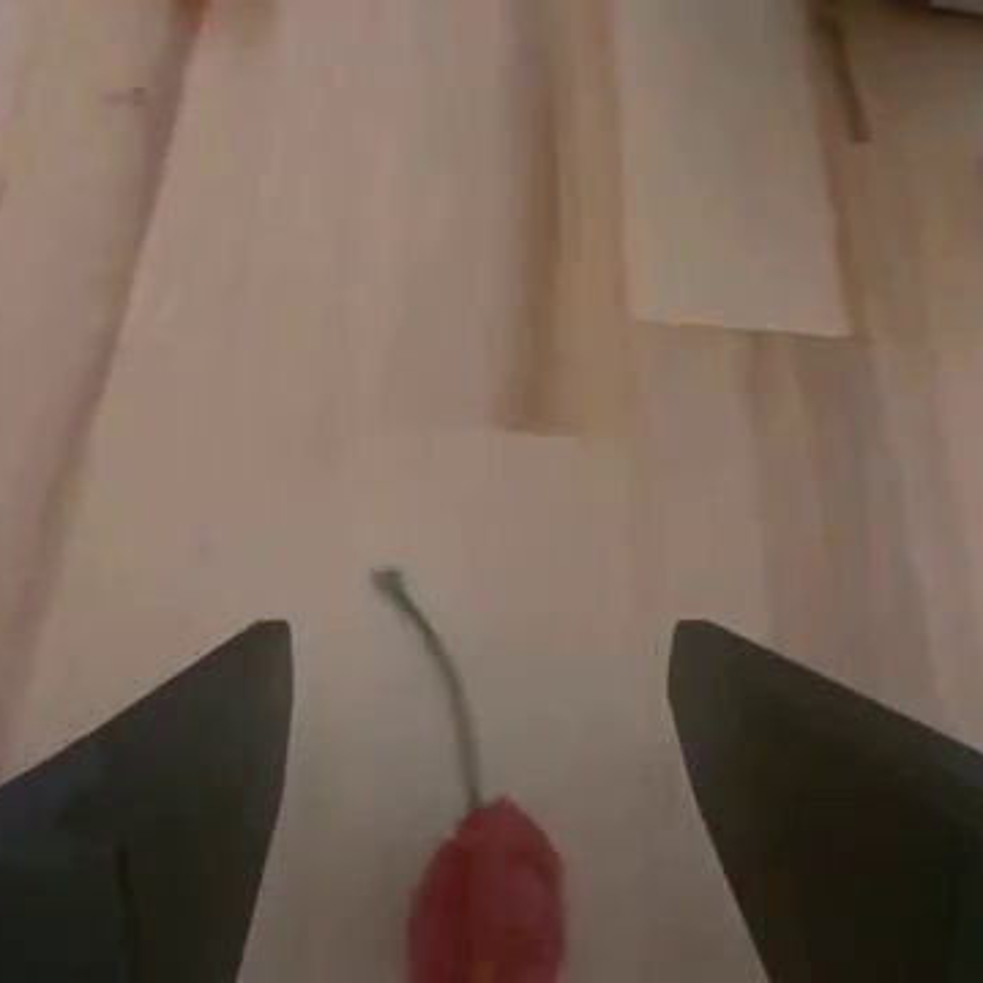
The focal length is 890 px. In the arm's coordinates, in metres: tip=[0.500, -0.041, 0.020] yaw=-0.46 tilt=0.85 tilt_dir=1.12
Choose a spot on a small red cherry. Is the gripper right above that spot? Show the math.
Small red cherry: at (487, 891)
Where the gripper would land: (480, 702)
Gap right in the image ~ -0.001 m
Gap up in the image ~ -0.026 m
Image right, in the arm's axes = (cos(yaw), sin(yaw)) = (cos(-0.46), sin(-0.46)) = (0.896, -0.444)
Image up, in the arm's axes = (-sin(yaw), cos(yaw)) = (0.444, 0.896)
Move = gap right * image right + gap up * image up = -0.001 * (0.896, -0.444) + (-0.026) * (0.444, 0.896) = (-0.012, -0.023) m
Target = tip + move = (0.500, -0.041) + (-0.012, -0.023) = (0.488, -0.064) m
Distance to move = sqrt((-0.012)**2 + (-0.023)**2) = 0.026 m
Lined up (within 0.02 m)? 0.026 >= 0.02, so no
